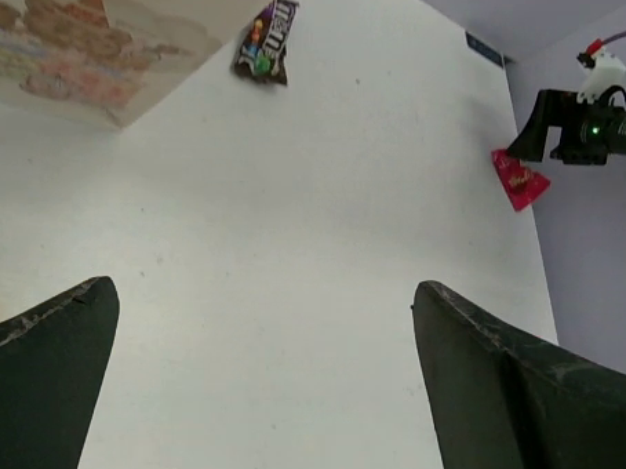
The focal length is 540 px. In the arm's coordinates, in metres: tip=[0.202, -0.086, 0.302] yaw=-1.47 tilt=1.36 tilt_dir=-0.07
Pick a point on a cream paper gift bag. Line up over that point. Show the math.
Cream paper gift bag: at (64, 4)
Where the gripper would land: (5, 391)
Error right in the picture ≈ -0.044 m, after correcting for the viewing angle (in raw pixels, the point is right of the landing spot)
Error up in the picture ≈ 0.185 m
Picture right, in the arm's axes = (cos(yaw), sin(yaw)) = (cos(-1.47), sin(-1.47)) = (0.101, -0.995)
Picture up, in the arm's axes = (-sin(yaw), cos(yaw)) = (0.995, 0.101)
Move = error right × picture right + error up × picture up = -0.044 × (0.101, -0.995) + 0.185 × (0.995, 0.101) = (0.180, 0.062) m
Target = tip + move = (0.202, -0.086) + (0.180, 0.062) = (0.382, -0.024) m
Length of the move = √(0.180² + 0.062²) = 0.190 m
Lined up already (within 0.02 m)? 0.190 ≥ 0.02, so no
